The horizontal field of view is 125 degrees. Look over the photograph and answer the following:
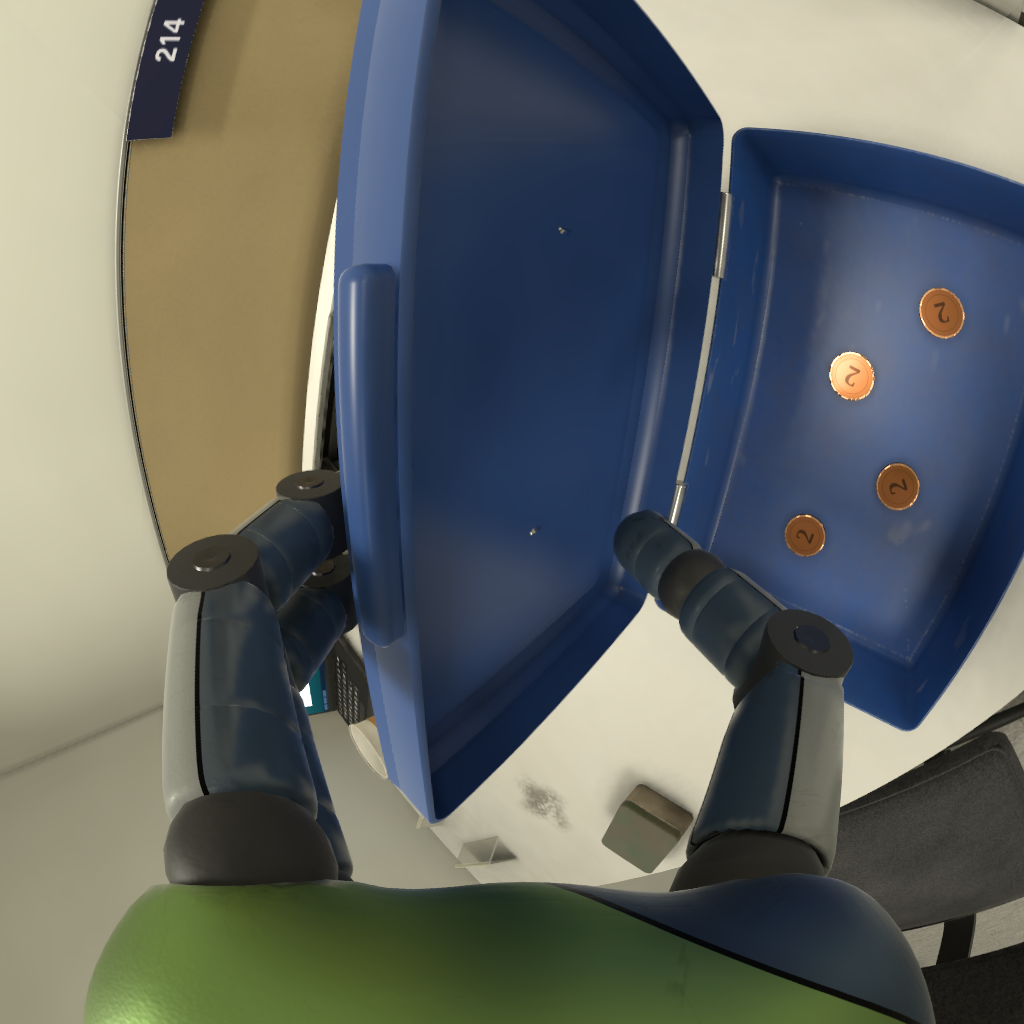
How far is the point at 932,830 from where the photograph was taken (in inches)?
15.12

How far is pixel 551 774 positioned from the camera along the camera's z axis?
1.547 feet

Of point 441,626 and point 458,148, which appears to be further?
point 441,626

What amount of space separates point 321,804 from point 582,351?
5.96 inches

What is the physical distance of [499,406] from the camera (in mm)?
130

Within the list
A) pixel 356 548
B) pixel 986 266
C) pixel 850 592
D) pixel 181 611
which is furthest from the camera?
pixel 850 592

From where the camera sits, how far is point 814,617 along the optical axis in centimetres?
8.2

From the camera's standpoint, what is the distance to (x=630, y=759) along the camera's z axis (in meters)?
0.378

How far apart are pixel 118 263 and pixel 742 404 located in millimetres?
592

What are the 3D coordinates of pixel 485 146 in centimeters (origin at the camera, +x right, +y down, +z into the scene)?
(-0.6, -8.8, 8.9)

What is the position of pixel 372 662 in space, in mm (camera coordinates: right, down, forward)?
(-35, 37, 109)

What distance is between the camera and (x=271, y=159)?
0.375 m

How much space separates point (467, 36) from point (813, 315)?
0.202m

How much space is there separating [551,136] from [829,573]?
0.809 feet

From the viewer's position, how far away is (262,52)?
26.8cm

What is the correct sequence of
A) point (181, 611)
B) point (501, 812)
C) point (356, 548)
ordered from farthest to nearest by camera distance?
point (501, 812)
point (356, 548)
point (181, 611)

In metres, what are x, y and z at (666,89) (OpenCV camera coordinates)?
(0.058, -0.159, 0.120)

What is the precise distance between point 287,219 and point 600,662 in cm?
59.0

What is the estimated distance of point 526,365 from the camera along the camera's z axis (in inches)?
5.27

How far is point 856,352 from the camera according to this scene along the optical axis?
0.584 feet

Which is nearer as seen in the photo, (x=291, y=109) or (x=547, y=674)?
(x=547, y=674)

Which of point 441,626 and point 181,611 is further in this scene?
point 441,626

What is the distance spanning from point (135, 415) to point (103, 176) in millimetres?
303
